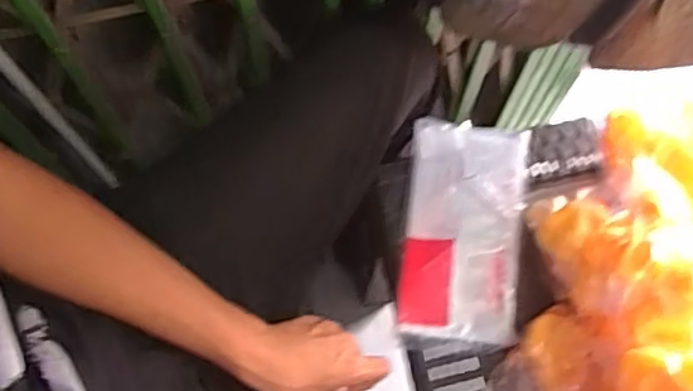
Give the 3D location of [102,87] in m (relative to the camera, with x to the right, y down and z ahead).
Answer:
(-0.279, -0.123, 0.819)

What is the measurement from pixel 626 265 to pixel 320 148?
27.2 cm

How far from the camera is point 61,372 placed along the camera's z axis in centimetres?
42.1

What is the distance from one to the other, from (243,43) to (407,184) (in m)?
0.245

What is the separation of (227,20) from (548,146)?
0.350 meters

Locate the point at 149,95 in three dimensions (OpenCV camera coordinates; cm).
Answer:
(-23.7, -12.1, 86.3)

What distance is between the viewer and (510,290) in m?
0.644

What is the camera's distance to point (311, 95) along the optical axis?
632 millimetres

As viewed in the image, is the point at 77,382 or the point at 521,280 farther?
the point at 521,280

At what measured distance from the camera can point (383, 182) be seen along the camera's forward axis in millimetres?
697

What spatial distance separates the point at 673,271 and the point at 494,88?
0.445 meters

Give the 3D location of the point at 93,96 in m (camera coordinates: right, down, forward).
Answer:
(-0.294, -0.115, 0.835)

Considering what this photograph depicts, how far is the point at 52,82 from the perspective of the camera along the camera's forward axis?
78.5 centimetres

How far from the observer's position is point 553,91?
3.086 feet

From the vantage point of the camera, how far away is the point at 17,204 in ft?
1.404

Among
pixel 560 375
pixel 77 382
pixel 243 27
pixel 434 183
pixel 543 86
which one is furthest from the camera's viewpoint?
pixel 543 86

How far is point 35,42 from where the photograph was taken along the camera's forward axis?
713mm

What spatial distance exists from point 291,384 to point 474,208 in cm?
23.9

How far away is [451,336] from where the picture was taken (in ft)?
2.116

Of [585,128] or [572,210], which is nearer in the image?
[572,210]

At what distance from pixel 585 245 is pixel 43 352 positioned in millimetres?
432

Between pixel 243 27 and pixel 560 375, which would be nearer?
pixel 560 375

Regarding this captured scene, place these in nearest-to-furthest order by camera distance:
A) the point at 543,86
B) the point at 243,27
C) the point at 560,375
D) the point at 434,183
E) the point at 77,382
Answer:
1. the point at 77,382
2. the point at 560,375
3. the point at 434,183
4. the point at 243,27
5. the point at 543,86
